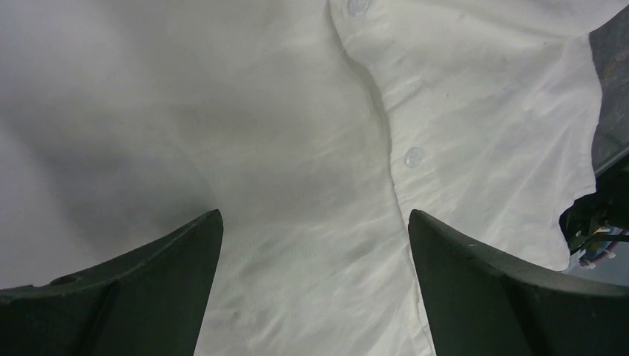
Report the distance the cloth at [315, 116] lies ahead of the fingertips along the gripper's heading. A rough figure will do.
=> 0.04 metres
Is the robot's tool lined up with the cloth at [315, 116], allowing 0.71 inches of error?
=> no
